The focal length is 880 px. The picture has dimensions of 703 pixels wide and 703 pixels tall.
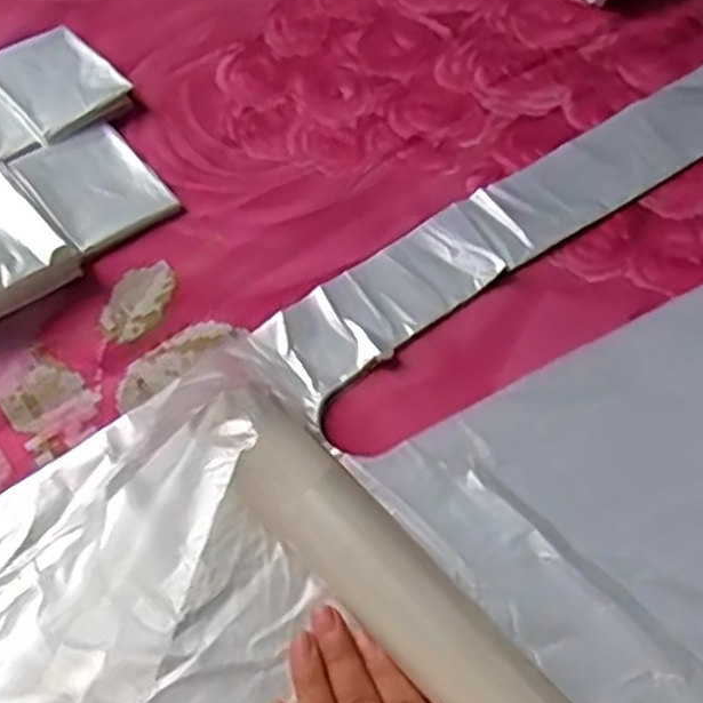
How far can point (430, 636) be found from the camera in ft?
1.11

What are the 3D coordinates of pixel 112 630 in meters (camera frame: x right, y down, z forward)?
(-0.092, 0.107, 0.330)

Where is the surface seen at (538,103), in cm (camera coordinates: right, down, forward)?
(11.2, -14.8, 53.4)

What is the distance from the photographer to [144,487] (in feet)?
1.28

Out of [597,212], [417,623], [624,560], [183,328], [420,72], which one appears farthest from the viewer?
[420,72]

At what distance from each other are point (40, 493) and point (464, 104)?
32.8 cm

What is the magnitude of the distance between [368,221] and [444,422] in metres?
0.13

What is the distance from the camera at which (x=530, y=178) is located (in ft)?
1.63

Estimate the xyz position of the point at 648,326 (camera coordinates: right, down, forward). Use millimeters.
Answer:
(148, -12, 447)

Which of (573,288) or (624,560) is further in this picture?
(573,288)

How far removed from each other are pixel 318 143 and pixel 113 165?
0.387 feet

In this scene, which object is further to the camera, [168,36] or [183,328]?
[168,36]

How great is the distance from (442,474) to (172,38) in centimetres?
33.6

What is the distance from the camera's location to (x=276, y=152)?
1.669 feet

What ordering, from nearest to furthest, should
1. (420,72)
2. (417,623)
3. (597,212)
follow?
(417,623), (597,212), (420,72)

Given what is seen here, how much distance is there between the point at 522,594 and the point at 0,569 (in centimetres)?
22.3

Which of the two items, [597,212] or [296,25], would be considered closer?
[597,212]

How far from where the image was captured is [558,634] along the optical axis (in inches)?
14.28

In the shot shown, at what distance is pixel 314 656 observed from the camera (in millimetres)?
349

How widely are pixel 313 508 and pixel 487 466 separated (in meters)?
0.09

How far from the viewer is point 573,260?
47.3 centimetres

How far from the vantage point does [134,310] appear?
44.6 centimetres

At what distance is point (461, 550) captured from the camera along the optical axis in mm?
380
